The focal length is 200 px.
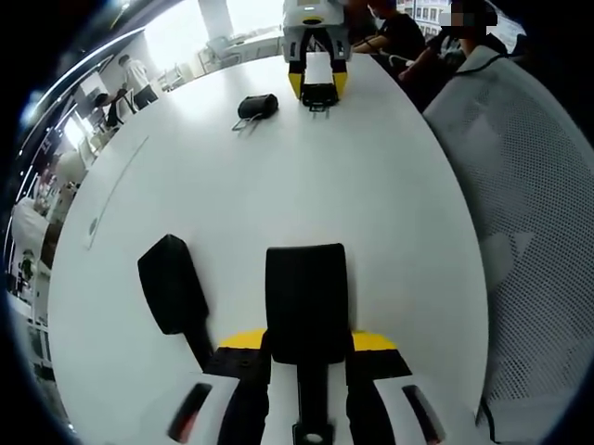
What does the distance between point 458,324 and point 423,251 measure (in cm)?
7.3

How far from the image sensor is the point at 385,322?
0.13m

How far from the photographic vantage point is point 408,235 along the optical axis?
15.3cm

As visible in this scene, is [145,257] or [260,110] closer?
[145,257]

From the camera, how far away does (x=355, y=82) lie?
0.940 feet

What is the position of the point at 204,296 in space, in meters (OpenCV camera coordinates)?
(-0.088, 0.051, 0.147)

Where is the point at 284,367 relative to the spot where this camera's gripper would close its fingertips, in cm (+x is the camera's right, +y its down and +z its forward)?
(-2.0, 3.6, 0.4)

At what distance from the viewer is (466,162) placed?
167mm

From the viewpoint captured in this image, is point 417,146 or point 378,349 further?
point 417,146

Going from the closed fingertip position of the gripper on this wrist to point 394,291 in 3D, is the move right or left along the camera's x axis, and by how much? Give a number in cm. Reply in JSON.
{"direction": "right", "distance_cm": 6.3}

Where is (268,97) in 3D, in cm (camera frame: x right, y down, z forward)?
(-5.6, -20.2, 22.9)

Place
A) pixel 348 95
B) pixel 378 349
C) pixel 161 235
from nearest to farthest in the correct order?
pixel 378 349 → pixel 161 235 → pixel 348 95

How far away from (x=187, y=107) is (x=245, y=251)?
440 millimetres

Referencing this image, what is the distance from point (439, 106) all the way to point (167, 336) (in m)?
0.43

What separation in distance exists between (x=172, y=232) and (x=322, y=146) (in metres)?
0.19

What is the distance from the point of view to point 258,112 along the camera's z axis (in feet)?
0.75

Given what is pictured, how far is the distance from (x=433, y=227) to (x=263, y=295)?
15.9 cm

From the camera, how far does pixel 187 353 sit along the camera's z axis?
12.6 cm

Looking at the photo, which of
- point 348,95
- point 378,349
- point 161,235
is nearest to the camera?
point 378,349

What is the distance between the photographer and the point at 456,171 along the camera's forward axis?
0.613ft

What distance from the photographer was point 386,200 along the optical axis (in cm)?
16.9

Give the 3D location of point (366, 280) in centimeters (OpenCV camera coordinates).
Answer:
(4.5, 3.3, 14.2)

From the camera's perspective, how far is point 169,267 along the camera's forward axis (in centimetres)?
13.0

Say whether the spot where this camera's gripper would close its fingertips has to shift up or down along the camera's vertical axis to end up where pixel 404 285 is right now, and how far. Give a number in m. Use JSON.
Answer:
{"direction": "up", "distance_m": 0.021}

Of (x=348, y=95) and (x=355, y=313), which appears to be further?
(x=348, y=95)

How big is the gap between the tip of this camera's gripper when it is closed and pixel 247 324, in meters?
0.05

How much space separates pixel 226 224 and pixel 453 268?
0.21 meters
